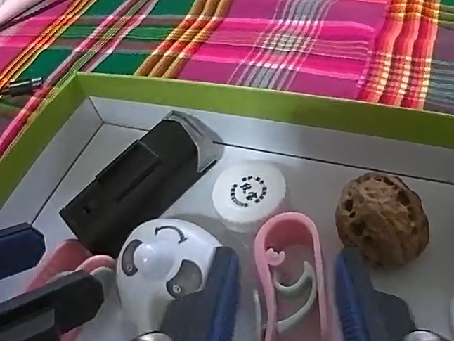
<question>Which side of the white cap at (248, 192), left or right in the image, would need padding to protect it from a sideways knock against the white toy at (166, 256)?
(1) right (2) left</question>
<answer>2</answer>
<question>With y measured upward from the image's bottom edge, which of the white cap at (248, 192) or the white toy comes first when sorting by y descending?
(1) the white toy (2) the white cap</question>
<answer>2</answer>
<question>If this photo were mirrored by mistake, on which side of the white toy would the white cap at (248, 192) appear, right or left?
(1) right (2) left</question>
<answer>2</answer>
